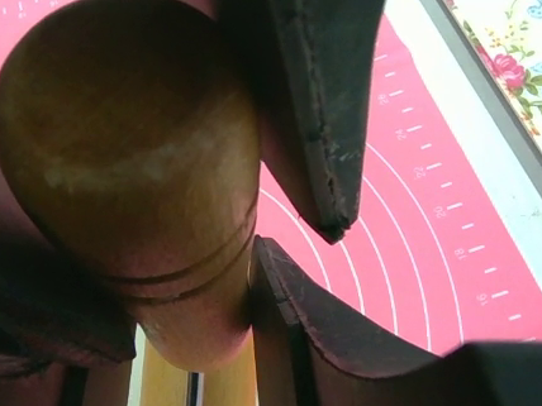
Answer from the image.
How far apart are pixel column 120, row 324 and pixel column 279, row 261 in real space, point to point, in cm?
5
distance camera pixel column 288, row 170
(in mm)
73
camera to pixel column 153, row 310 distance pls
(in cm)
8
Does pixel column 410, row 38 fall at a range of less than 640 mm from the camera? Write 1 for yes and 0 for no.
1
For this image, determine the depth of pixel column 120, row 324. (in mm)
75
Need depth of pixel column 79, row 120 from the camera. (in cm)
5
